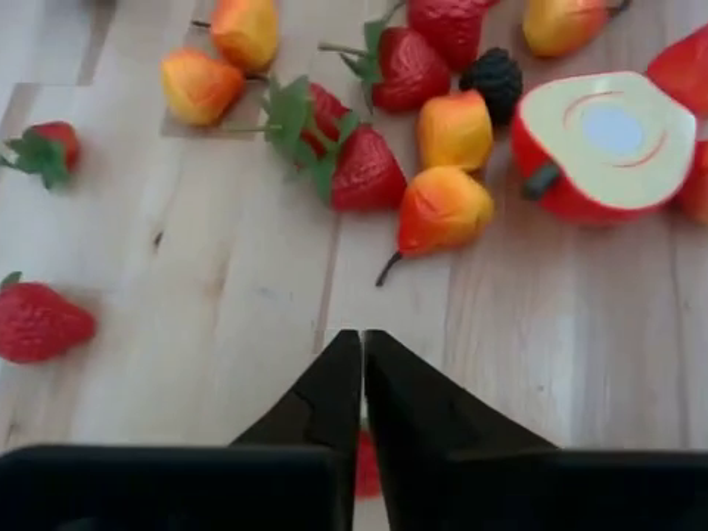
i need the depth for the fruit near [438, 210]
A rough figure will do. Answer: 16 centimetres
What distance separates the surface at [43, 64] from the camera? A rough figure will do. Answer: 23 centimetres
What distance separates the surface at [450, 129] from the camera? A rough figure will do. Answer: 17 centimetres
